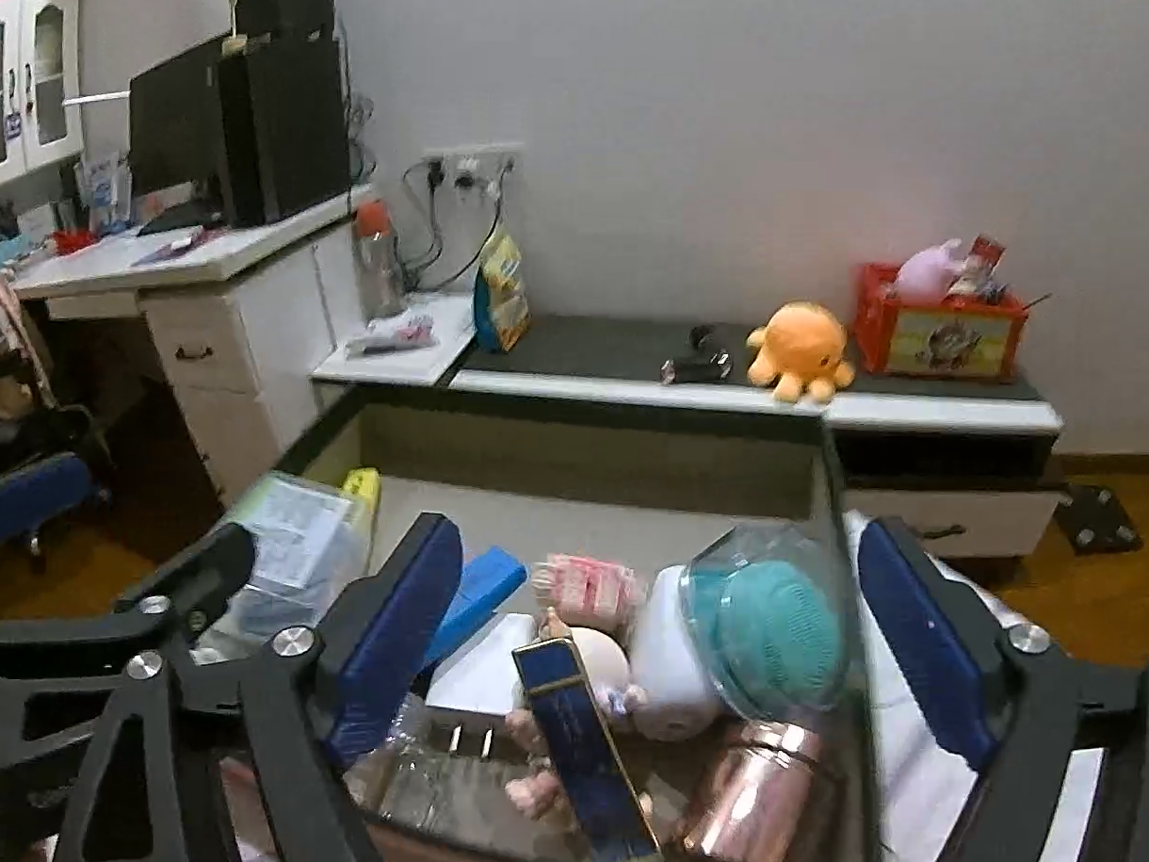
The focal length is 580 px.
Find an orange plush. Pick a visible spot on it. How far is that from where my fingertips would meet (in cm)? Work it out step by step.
Where the fingertips would meet: pixel (660, 529), depth ≈ 12.9 cm
Orange plush: pixel (801, 347), depth ≈ 96.3 cm
Forward = object depth - fingertip depth = 96.3 - 12.9 = 83.4 cm
Right of the fingertips ≈ 24.4 cm
Down from the fingertips ≈ -7.5 cm
Straight-line distance = √(forward² + right² + down²) = √(83.4² + 24.4² + (-7.5)²) = 87.2 cm
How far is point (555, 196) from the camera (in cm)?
117.7
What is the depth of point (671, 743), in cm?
18.4
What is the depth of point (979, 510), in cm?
95.1
